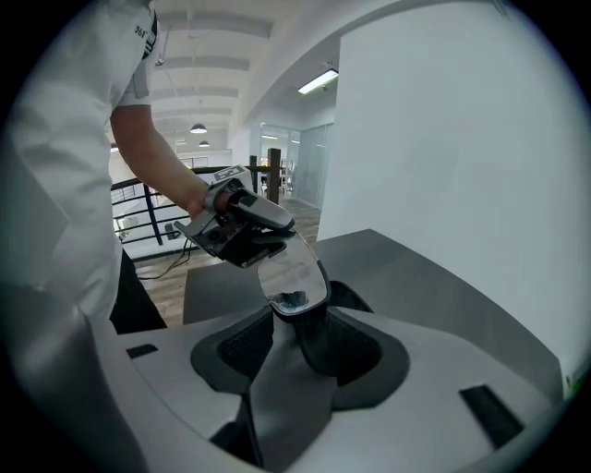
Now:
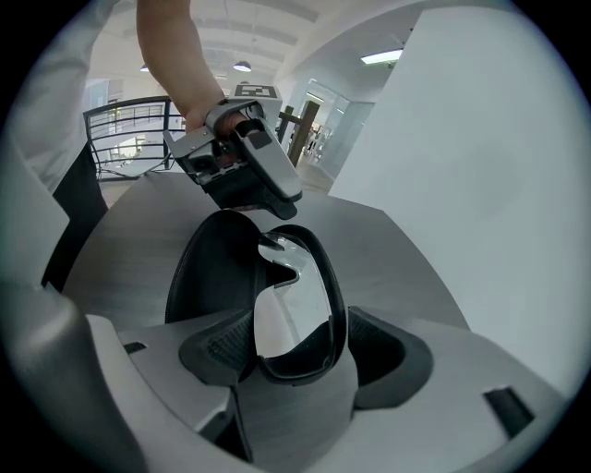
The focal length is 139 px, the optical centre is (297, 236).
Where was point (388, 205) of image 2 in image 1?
[369, 220]
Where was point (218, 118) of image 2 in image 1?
moved
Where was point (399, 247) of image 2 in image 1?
[388, 250]
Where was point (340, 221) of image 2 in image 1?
[343, 252]
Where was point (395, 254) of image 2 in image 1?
[387, 257]
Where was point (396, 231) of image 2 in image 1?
[382, 238]
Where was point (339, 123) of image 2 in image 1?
[298, 153]
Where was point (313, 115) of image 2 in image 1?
[278, 159]
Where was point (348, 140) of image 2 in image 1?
[312, 166]
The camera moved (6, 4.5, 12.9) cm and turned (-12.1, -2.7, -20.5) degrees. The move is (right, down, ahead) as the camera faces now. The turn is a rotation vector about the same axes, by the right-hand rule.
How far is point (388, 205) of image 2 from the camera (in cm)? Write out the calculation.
Match in image 1: (369, 220)
Lens distortion: too large to triangulate
Depth: about 46.5 cm
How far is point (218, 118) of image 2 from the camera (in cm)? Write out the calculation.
Match in image 1: it moved, so can't triangulate
Depth: about 11.7 cm
